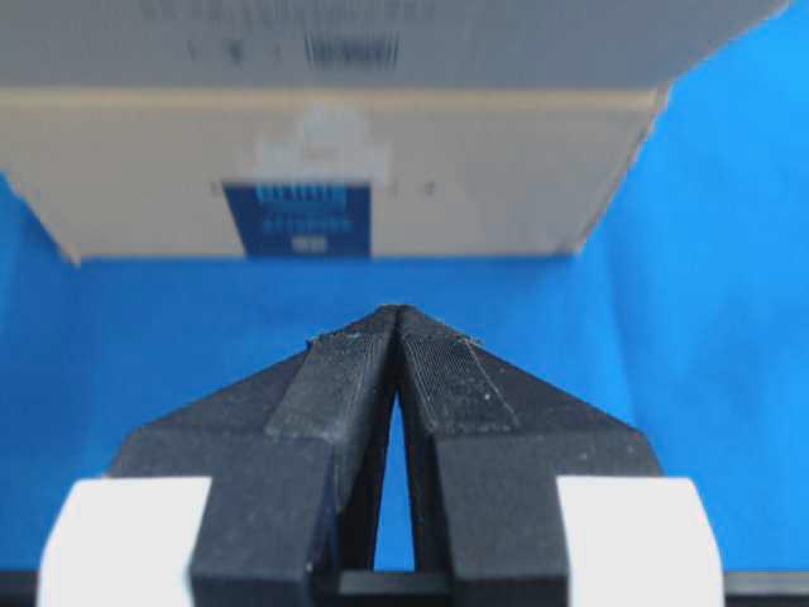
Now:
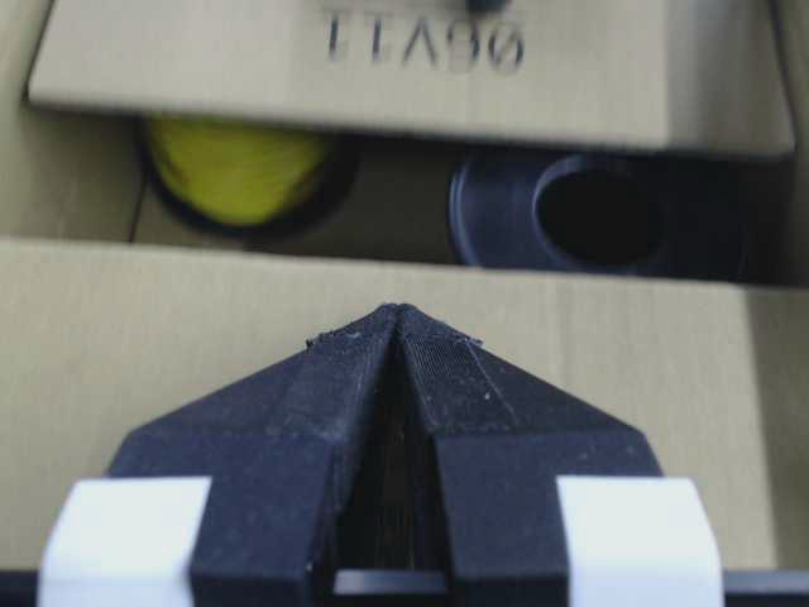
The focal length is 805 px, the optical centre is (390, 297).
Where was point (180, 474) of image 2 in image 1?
on the gripper
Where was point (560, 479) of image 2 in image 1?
on the gripper
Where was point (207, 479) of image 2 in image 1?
on the gripper
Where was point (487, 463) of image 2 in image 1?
on the gripper
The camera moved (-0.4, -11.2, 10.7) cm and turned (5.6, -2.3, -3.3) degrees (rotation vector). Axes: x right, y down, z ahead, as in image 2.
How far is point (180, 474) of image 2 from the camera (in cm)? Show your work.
Match in image 1: it moves with the camera, so can't triangulate
Depth by eye ~ 7.2 cm
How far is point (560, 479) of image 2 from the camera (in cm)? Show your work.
Match in image 1: it moves with the camera, so can't triangulate
Depth by eye ~ 7.2 cm
